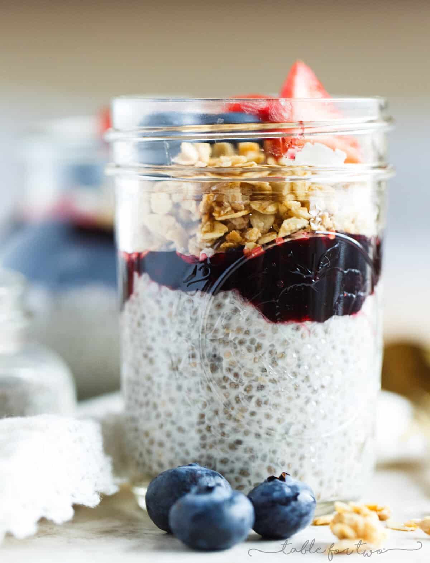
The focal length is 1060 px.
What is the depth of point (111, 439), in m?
0.335
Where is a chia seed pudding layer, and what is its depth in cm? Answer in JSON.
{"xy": [251, 379], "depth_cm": 29.7}
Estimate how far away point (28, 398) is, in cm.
34.8
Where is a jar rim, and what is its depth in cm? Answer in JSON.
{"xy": [259, 109], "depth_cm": 29.1}
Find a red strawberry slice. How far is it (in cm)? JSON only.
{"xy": [315, 111], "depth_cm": 29.5}
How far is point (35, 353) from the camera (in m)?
0.367
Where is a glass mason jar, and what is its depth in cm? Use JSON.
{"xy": [252, 286], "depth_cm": 29.2}
